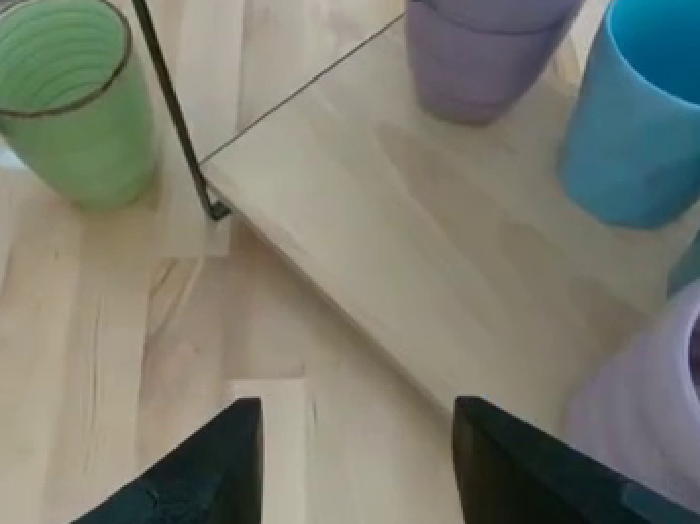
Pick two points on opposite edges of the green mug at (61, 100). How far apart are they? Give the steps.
True size: about 10.0 cm
Edge pixels: (33, 171), (103, 0)
Apparent size = sqrt((103 - 33)^2 + (171 - 0)^2) = 185 px
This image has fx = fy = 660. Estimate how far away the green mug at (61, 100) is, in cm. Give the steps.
Depth = focal length * true size / apparent size = 660 * 10.0 / 185 = 35.7 cm
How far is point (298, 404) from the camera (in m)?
0.36
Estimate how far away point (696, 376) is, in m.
0.28
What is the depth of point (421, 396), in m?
0.33
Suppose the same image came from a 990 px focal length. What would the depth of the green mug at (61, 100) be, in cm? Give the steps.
Depth = focal length * true size / apparent size = 990 * 10.0 / 185 = 53.5 cm
